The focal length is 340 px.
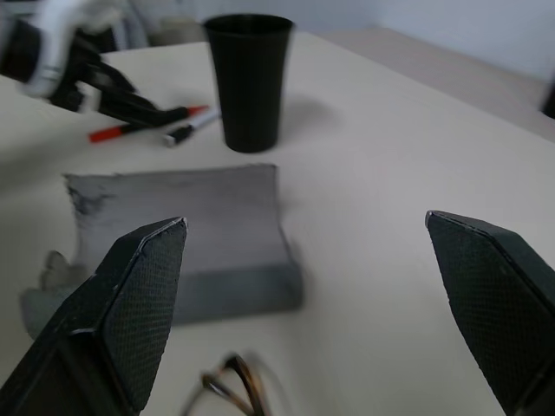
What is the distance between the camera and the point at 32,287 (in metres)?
0.21

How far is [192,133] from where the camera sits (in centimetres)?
37.4

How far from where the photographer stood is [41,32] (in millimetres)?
266

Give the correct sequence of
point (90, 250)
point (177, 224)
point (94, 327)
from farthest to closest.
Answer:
point (90, 250) → point (177, 224) → point (94, 327)

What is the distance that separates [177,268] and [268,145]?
0.27m

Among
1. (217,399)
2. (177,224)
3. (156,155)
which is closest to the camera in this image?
(177,224)

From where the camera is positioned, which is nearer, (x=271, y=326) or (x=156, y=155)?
(x=271, y=326)

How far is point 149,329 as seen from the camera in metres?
0.07

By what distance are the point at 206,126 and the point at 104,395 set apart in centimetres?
35.5

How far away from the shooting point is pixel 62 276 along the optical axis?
214 mm

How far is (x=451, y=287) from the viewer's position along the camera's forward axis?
88mm

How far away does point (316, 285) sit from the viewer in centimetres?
22.1

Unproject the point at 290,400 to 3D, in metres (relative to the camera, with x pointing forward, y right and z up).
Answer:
(0.170, 0.009, -0.097)

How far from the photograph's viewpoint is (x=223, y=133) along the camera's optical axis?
35.2 cm

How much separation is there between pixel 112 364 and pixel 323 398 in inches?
5.56

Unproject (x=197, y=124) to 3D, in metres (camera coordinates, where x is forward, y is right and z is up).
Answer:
(0.382, -0.084, 0.093)

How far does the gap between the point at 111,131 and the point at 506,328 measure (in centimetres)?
38.2

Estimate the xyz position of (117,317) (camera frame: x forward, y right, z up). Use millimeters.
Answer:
(61, -28, -20)

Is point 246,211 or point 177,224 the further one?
point 246,211

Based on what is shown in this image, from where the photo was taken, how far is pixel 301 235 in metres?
0.26
